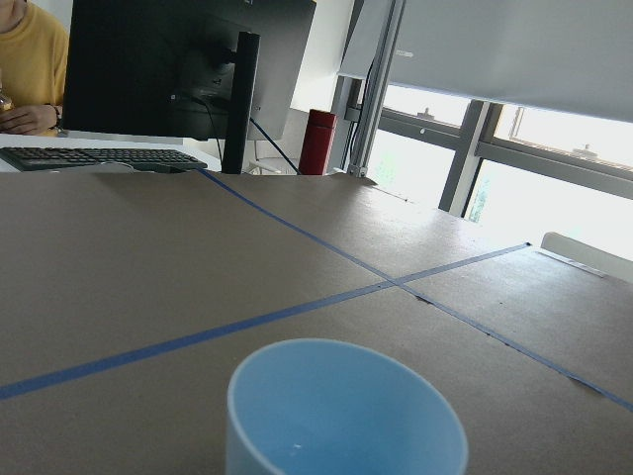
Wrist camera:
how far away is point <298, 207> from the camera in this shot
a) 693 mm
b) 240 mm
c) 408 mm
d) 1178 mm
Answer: a
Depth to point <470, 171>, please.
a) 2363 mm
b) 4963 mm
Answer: a
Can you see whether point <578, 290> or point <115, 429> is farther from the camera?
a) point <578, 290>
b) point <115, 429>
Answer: a
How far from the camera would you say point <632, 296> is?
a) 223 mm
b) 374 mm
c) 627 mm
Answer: c
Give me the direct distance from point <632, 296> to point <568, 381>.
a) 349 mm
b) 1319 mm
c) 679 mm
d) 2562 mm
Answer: a
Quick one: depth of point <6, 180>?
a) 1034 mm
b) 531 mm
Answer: b
